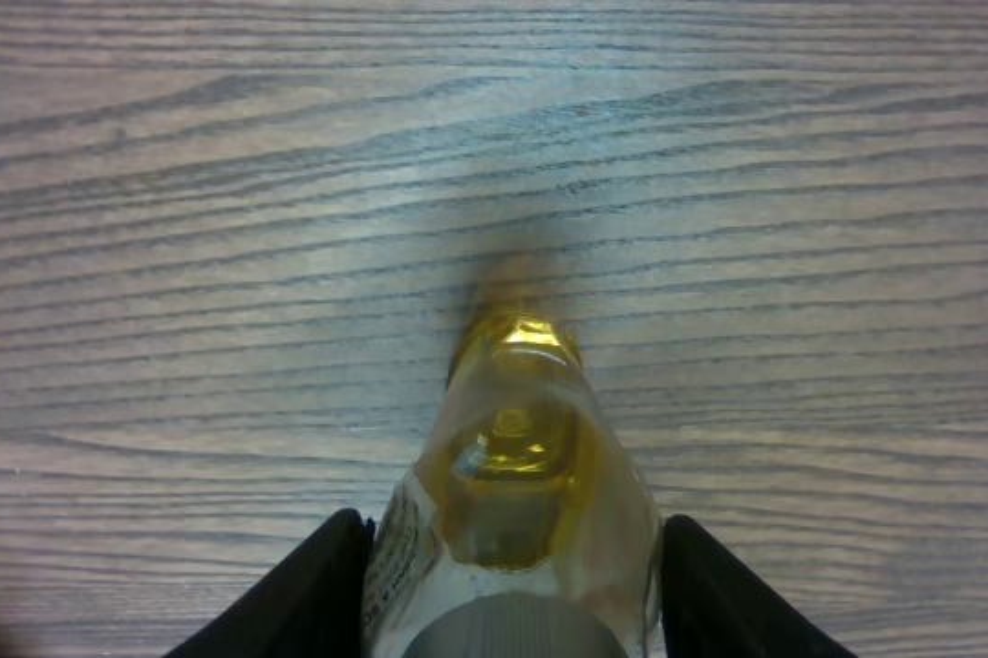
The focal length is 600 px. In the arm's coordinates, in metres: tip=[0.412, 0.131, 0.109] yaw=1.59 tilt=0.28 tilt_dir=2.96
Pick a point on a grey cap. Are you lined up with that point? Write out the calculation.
Grey cap: at (509, 624)
Spot straight below the gripper: (513, 375)
Offset right in the picture ≈ -0.004 m
Offset up in the picture ≈ 0.007 m (as if seen from straight overhead; perspective puts the point's pixel below the landing spot)
Picture right, in the arm's axes = (cos(yaw), sin(yaw)) = (cos(1.59), sin(1.59)) = (-0.019, 1.000)
Picture up, in the arm's axes = (-sin(yaw), cos(yaw)) = (-1.000, -0.019)
Move = offset right × picture right + offset up × picture up = -0.004 × (-0.019, 1.000) + 0.007 × (-1.000, -0.019) = (-0.007, -0.004) m
Goal = tip + move = (0.412, 0.131) + (-0.007, -0.004) = (0.405, 0.127) m
Length of the move = √((-0.007)² + (-0.004)²) = 0.008 m
Lined up (within 0.02 m)? 0.008 < 0.02, so yes
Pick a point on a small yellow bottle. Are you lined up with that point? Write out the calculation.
Small yellow bottle: at (522, 514)
Spot straight below the gripper: (513, 375)
Offset right in the picture ≈ -0.002 m
Offset up in the picture ≈ 0.012 m (as if seen from straight overhead; perspective puts the point's pixel below the landing spot)
Picture right, in the arm's axes = (cos(yaw), sin(yaw)) = (cos(1.59), sin(1.59)) = (-0.019, 1.000)
Picture up, in the arm's axes = (-sin(yaw), cos(yaw)) = (-1.000, -0.019)
Move = offset right × picture right + offset up × picture up = -0.002 × (-0.019, 1.000) + 0.012 × (-1.000, -0.019) = (-0.012, -0.002) m
Goal = tip + move = (0.412, 0.131) + (-0.012, -0.002) = (0.400, 0.129) m
Length of the move = √((-0.012)² + (-0.002)²) = 0.012 m
Lined up (within 0.02 m)? 0.012 < 0.02, so yes
